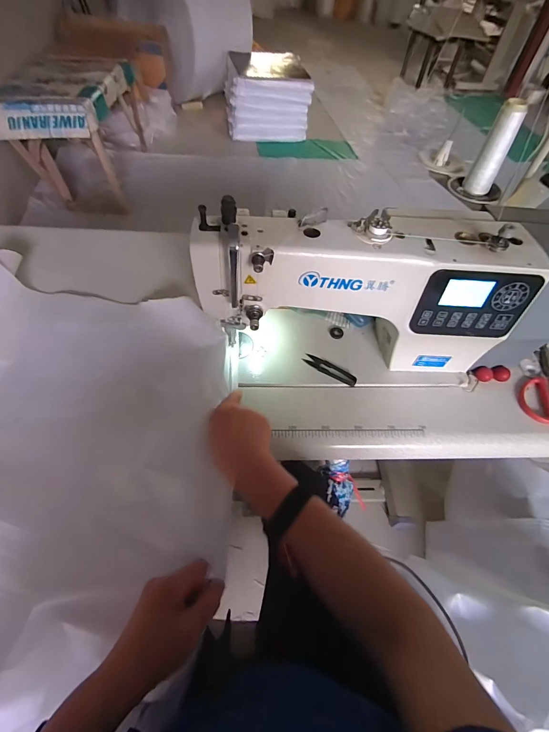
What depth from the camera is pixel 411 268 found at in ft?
1.430

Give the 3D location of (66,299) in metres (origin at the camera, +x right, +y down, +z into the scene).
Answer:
(-0.355, -0.112, 0.588)

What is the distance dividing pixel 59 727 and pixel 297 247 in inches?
19.80

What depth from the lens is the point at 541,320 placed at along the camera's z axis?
21.27 inches

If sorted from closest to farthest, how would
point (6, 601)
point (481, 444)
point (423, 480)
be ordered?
point (6, 601) → point (481, 444) → point (423, 480)

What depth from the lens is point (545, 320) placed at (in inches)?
21.17

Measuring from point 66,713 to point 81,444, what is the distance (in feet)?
0.911

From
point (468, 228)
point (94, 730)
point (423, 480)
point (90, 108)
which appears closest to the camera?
point (94, 730)

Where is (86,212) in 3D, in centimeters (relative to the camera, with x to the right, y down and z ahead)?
(-108.7, -88.6, 199.3)

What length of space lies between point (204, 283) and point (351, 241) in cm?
19.6

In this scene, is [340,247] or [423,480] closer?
[340,247]

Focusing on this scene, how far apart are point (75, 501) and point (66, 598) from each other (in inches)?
3.87

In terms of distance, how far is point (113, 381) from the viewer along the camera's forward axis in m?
0.550

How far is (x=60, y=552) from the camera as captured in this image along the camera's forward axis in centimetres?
38.1

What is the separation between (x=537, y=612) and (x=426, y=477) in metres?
0.683

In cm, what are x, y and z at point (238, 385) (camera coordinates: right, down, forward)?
(-5.9, 3.2, 56.1)

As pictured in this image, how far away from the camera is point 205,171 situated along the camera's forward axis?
87.14 inches

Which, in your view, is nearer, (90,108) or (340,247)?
(340,247)

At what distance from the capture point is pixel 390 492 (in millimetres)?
1198

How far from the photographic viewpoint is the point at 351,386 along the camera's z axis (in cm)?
58.1

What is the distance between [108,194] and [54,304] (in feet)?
5.943

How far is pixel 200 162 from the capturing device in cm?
229.5

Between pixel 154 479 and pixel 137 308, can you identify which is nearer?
pixel 154 479
